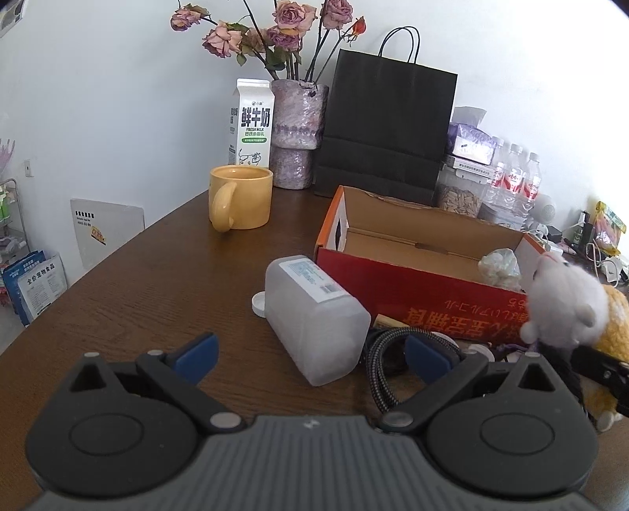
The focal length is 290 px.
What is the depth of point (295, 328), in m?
0.194
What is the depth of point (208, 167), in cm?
74.8
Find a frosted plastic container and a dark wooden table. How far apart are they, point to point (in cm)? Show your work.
Frosted plastic container: pixel (314, 314), depth ≈ 18.0 cm
Dark wooden table: pixel (149, 283), depth ≈ 27.7 cm
Gap across the image ≈ 17.4 cm
Depth gap = 27.7 − 18.0 = 9.7 cm
Distance = √(gap across the image² + depth gap²) = √(17.4² + 9.7²) = 19.9 cm
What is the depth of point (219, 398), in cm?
18.0
